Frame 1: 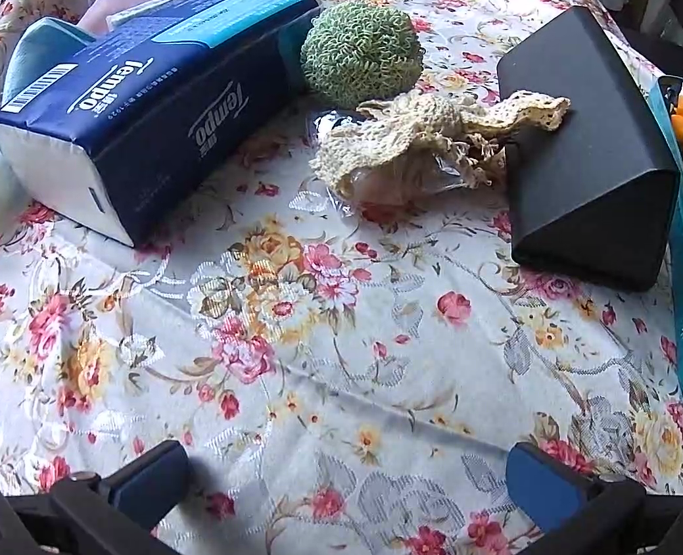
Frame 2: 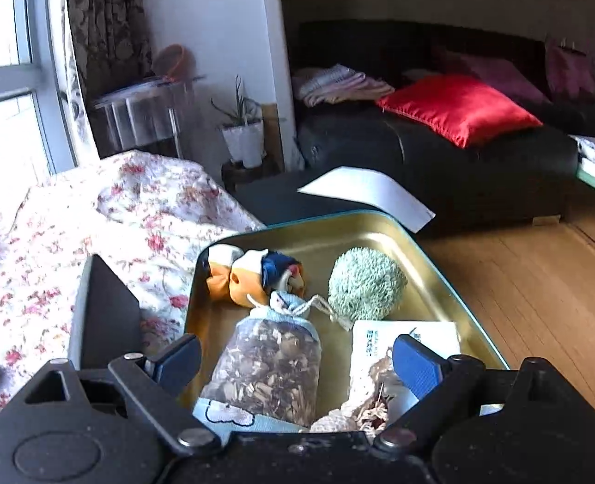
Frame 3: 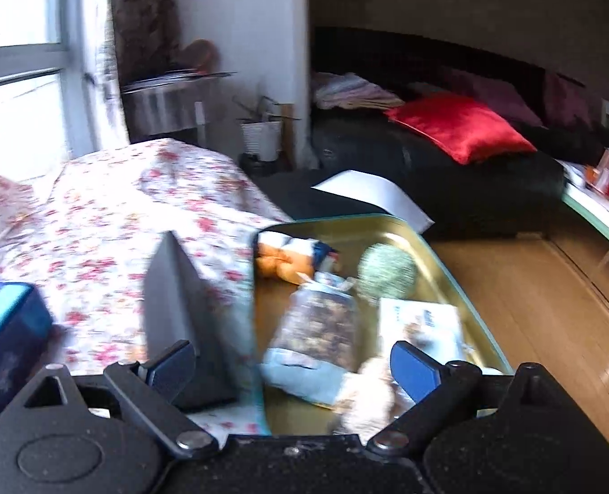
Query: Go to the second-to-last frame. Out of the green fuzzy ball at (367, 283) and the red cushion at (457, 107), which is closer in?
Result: Closer: the green fuzzy ball
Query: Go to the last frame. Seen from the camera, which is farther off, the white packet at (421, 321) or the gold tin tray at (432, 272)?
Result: The gold tin tray is farther.
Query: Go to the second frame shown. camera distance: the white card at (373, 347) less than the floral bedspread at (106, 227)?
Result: yes
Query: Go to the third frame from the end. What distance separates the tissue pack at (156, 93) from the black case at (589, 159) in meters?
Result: Close to 0.162m.
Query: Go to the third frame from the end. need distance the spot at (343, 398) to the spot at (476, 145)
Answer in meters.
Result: My estimate is 0.111m.
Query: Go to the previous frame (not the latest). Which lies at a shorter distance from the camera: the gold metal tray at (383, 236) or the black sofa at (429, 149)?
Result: Looks like the gold metal tray.
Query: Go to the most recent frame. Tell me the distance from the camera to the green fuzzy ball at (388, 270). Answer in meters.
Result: I'd say 0.310m.
